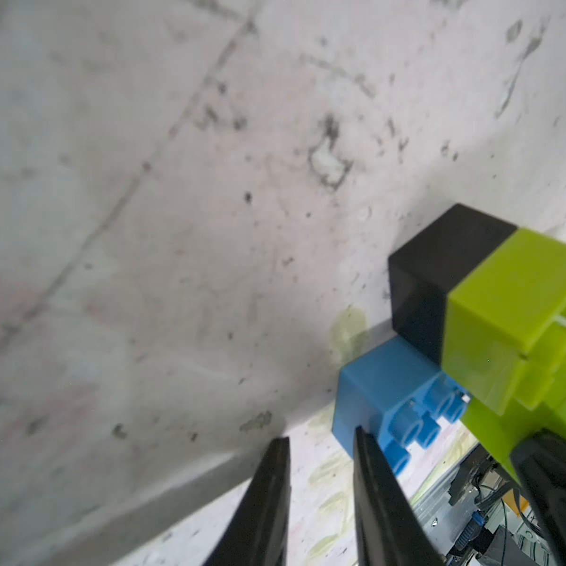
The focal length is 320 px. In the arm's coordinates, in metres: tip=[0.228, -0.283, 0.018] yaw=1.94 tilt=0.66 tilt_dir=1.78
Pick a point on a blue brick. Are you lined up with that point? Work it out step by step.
Blue brick: pixel (396, 392)
Going straight down, the gripper lands at: (305, 432)
Offset right in the image ≈ 0.021 m
Offset up in the image ≈ 0.020 m
Image right, in the arm's axes = (cos(yaw), sin(yaw)) = (cos(1.94), sin(1.94)) = (-0.361, 0.933)
Image up, in the arm's axes = (-sin(yaw), cos(yaw)) = (-0.933, -0.361)
Move = offset right × image right + offset up × image up = 0.021 × (-0.361, 0.933) + 0.020 × (-0.933, -0.361) = (-0.026, 0.012) m
New position = tip + move = (0.228, -0.283) + (-0.026, 0.012) = (0.202, -0.271) m
Length of the move = √((-0.026)² + 0.012²) = 0.029 m
Lined up (within 0.02 m)? 0.029 ≥ 0.02, so no
